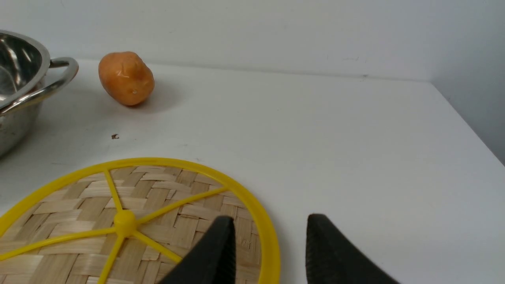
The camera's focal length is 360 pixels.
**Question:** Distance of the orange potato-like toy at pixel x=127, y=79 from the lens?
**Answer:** 41.8 centimetres.

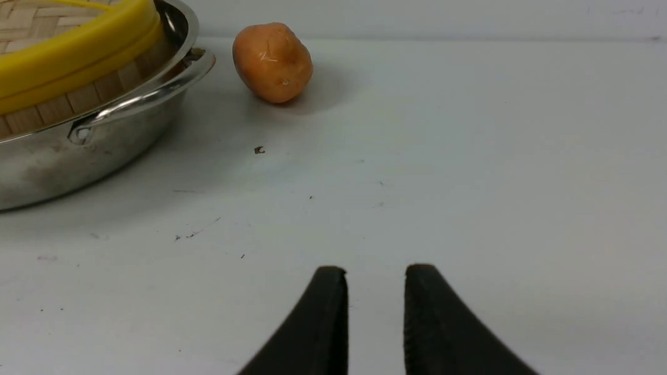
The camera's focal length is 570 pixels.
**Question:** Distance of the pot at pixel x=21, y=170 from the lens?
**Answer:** 34.7 centimetres.

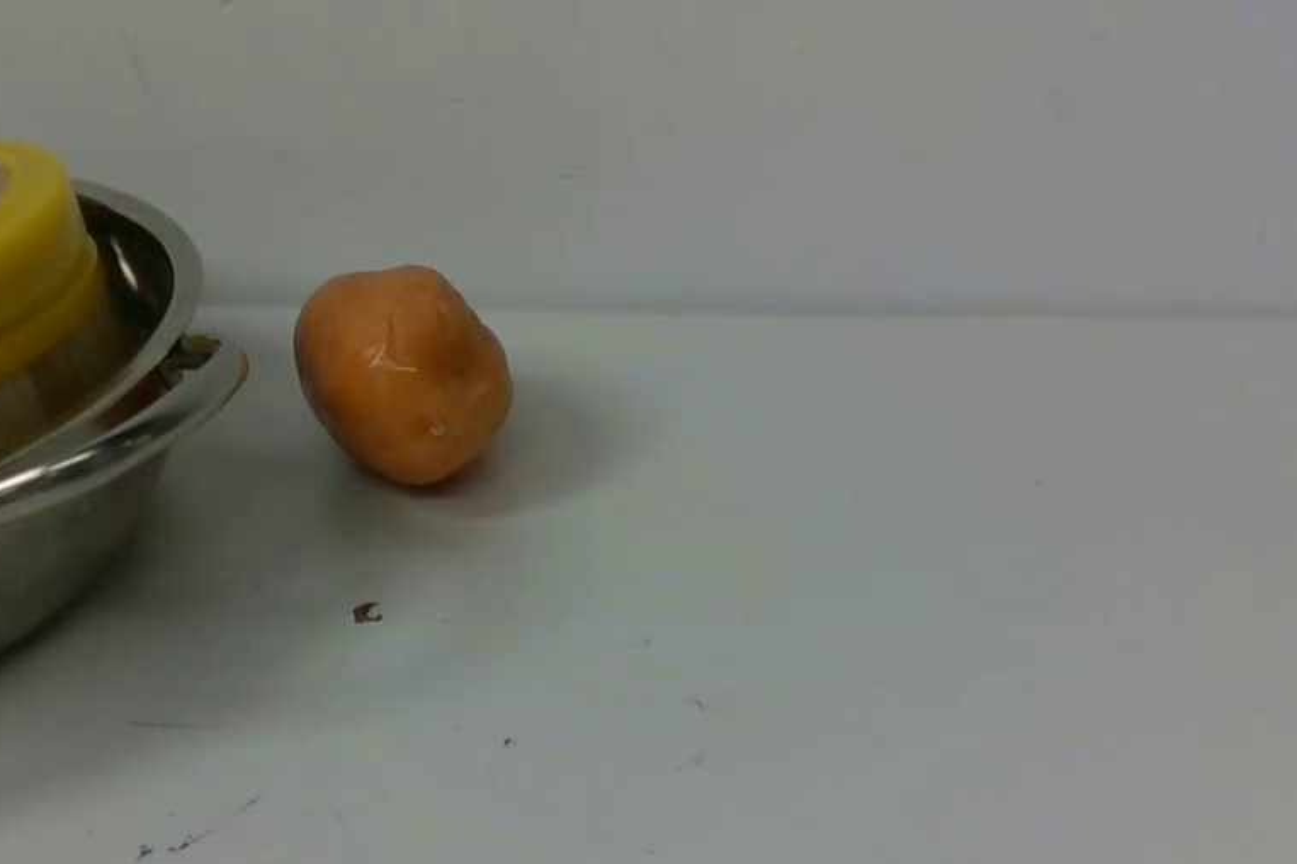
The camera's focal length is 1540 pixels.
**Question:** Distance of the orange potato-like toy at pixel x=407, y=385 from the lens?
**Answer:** 44.5 centimetres.

